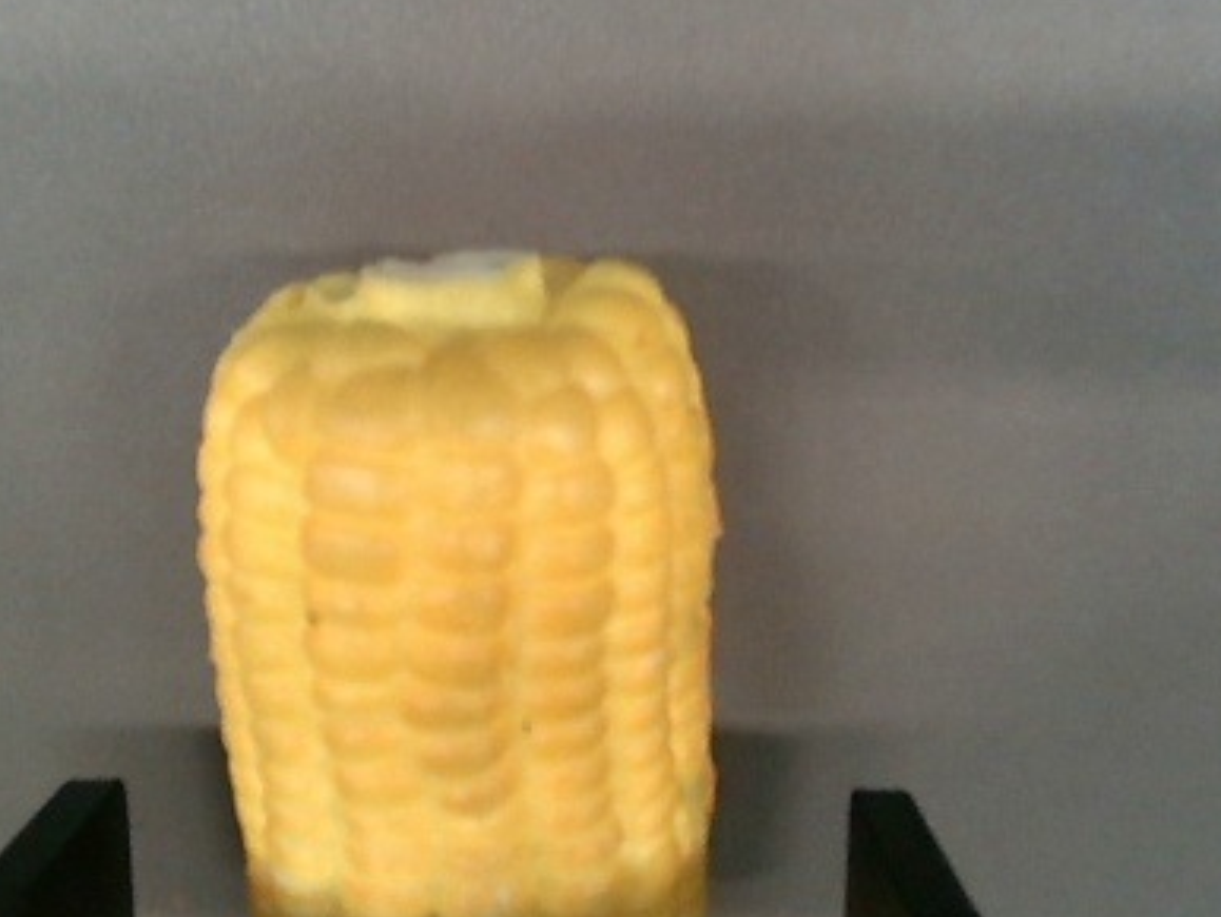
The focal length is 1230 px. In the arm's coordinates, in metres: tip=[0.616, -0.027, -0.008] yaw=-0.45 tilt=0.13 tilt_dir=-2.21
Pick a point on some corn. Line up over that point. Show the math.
Corn: pixel (463, 523)
Spot straight below the gripper: (499, 817)
Error right in the picture ≈ 0.003 m
Error up in the picture ≈ 0.063 m
Picture right, in the arm's axes = (cos(yaw), sin(yaw)) = (cos(-0.45), sin(-0.45)) = (0.900, -0.435)
Picture up, in the arm's axes = (-sin(yaw), cos(yaw)) = (0.435, 0.900)
Move = error right × picture right + error up × picture up = 0.003 × (0.900, -0.435) + 0.063 × (0.435, 0.900) = (0.030, 0.055) m
New position = tip + move = (0.616, -0.027) + (0.030, 0.055) = (0.646, 0.028) m
Distance to move = √(0.030² + 0.055²) = 0.063 m
Lined up to begin with (within 0.02 m)? 0.063 ≥ 0.02, so no
